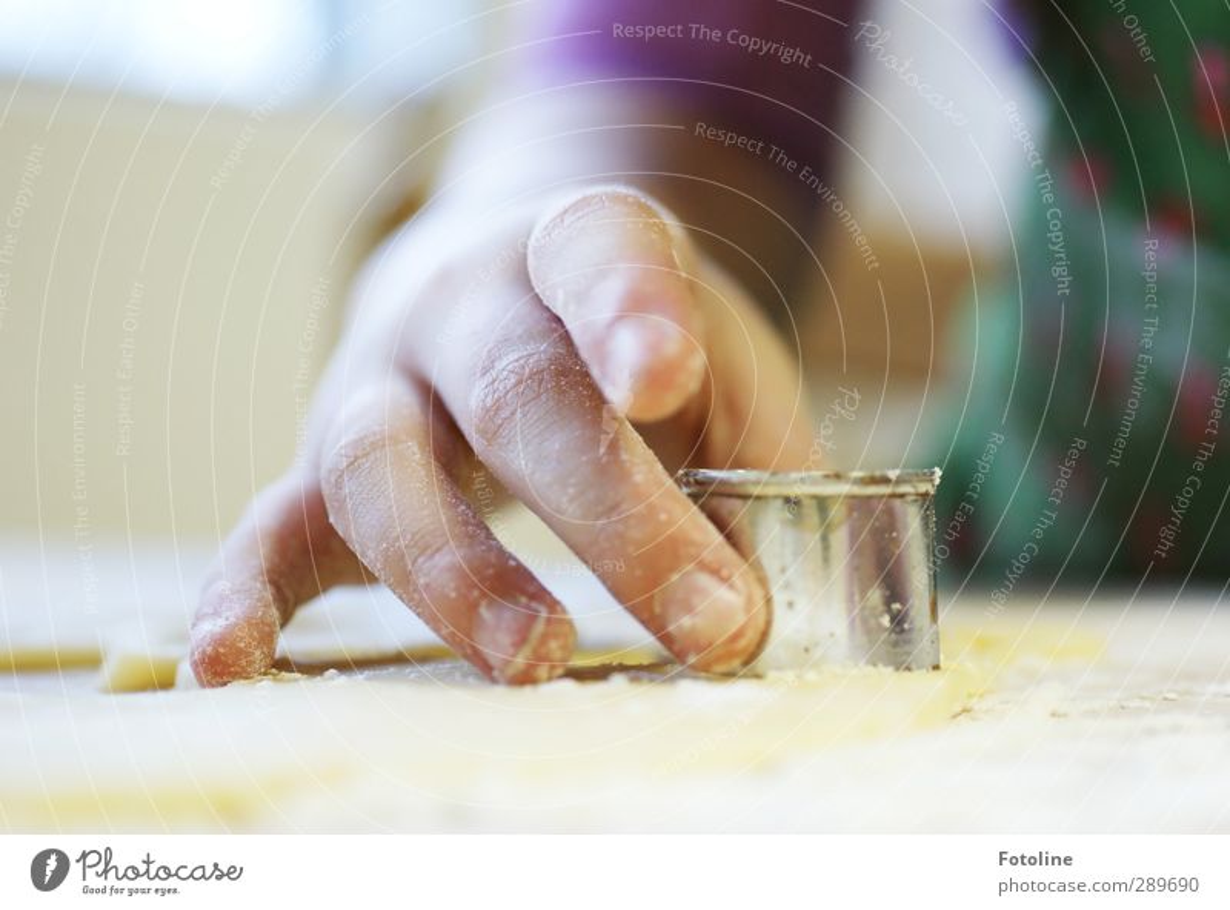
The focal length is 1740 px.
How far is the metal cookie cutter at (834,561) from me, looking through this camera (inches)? roughly 11.5 inches
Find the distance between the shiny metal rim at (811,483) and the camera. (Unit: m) roughly 0.289 meters
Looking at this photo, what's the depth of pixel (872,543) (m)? roughly 0.293 meters
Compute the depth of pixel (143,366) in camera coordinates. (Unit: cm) roughly 33.0 centimeters
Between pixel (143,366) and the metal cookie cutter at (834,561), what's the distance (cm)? roughly 13.6 centimeters
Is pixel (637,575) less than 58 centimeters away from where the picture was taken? yes
